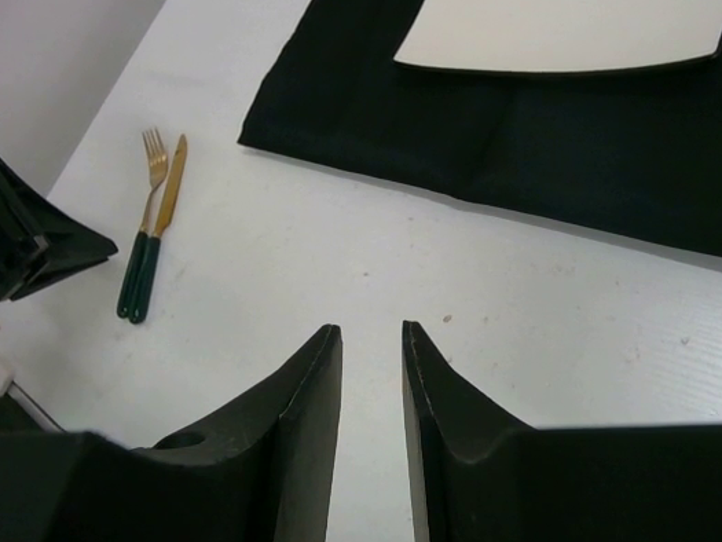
How much farther from the camera is the point at x=604, y=10 than the point at x=237, y=460? A rough figure will do. Spell it out. twenty-seven centimetres
How much farther from the camera is the point at x=250, y=158 than the point at x=590, y=501? A rough figure will do. Spell it out. forty-five centimetres
How much farther from the camera is the point at x=3, y=362 than the point at x=432, y=182? A rough figure will do. Spell it out. nineteen centimetres
Quick one: depth of the point at x=472, y=285? A rough figure will do. Spell it out. thirty-three centimetres
What is the true 3D distance from the point at x=604, y=10 to the point at x=250, y=158? A rough figure will do. Spell it out. thirty centimetres
